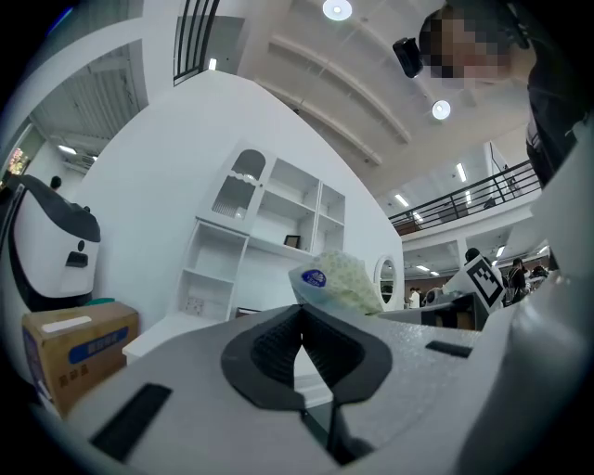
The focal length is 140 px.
Q1. Give an estimate of the distance between the pack at pixel (339, 281) and the spot at (333, 212). Report lengths in feet. Just the number.
A1. 3.8

Q2. Tell me the distance from the viewpoint to the pack at pixel (339, 281). Report lengths in feet. Just the number.
A2. 0.4

Q3. How far is the spot at (376, 247) away from the spot at (375, 320) (feet)? Just the number.
A3. 6.0

Q4. how far is the spot at (307, 194) from the spot at (370, 230) in real life
Report lengths in feet. Just the number.
A4. 3.3

Q5. What distance is there between the spot at (267, 109) and the spot at (337, 313) (feet)? Just the number.
A5. 7.0

